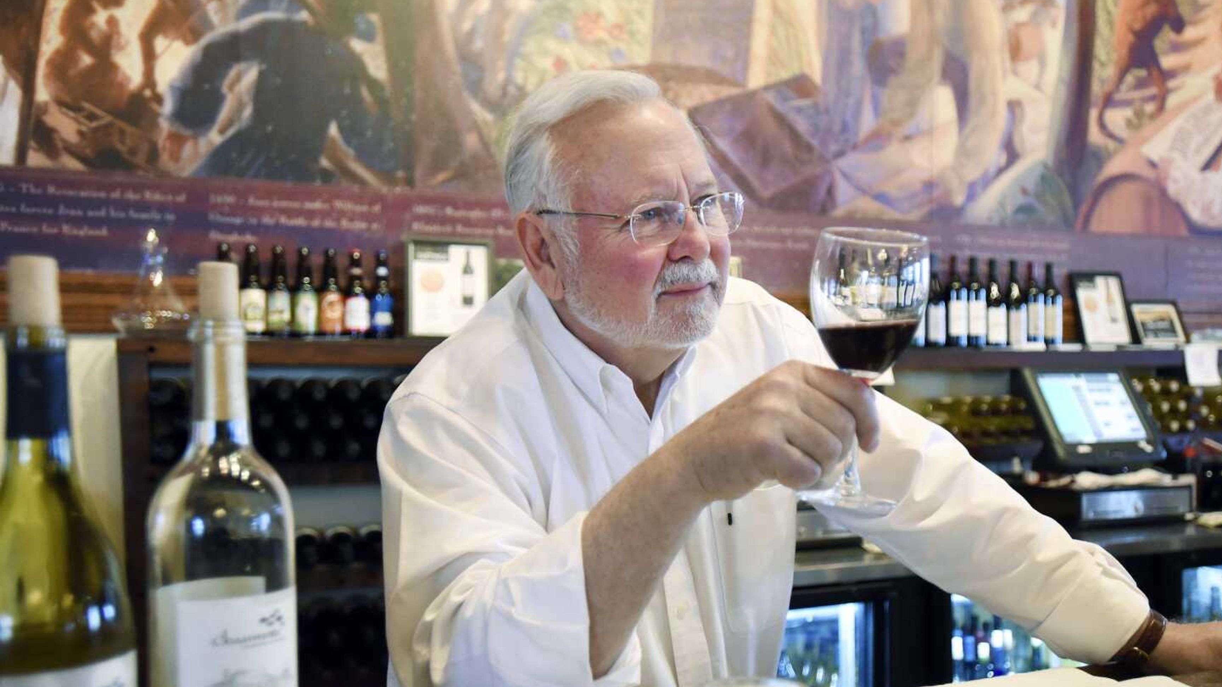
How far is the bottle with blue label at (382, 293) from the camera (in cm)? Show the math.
Opposite edges: (382, 250), (382, 338)
True span: about 30.1 cm
Apparent span = 338 - 250 = 88 px
Focal length: about 950 px
Depth = focal length * true span / apparent span = 950 * 30.1 / 88 = 324.9 cm
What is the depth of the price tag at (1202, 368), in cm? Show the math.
Opposite edges: (1202, 342), (1202, 387)
True span: about 20.0 cm
Apparent span = 387 - 342 = 45 px
Depth = focal length * true span / apparent span = 950 * 20.0 / 45 = 422.2 cm
